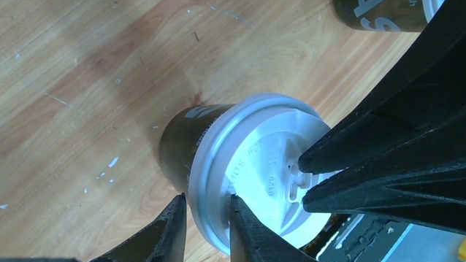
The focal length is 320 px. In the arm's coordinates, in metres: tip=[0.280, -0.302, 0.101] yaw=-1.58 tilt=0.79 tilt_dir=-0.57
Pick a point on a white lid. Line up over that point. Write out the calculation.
White lid: pixel (259, 136)
Spot straight below the gripper: (207, 201)
Error right in the image: about 0.021 m
Error up in the image: about 0.031 m
Image right, in the arm's axes = (cos(yaw), sin(yaw)) = (cos(-1.58), sin(-1.58)) = (-0.009, -1.000)
Image up, in the arm's axes = (-sin(yaw), cos(yaw)) = (1.000, -0.009)
Move = error right * image right + error up * image up = 0.021 * (-0.009, -1.000) + 0.031 * (1.000, -0.009) = (0.031, -0.021) m
Goal = tip + move = (0.280, -0.302) + (0.031, -0.021) = (0.311, -0.323) m
Distance to move = sqrt(0.031^2 + (-0.021)^2) = 0.037 m
Lined up before moving (within 0.02 m)? 0.037 >= 0.02, so no
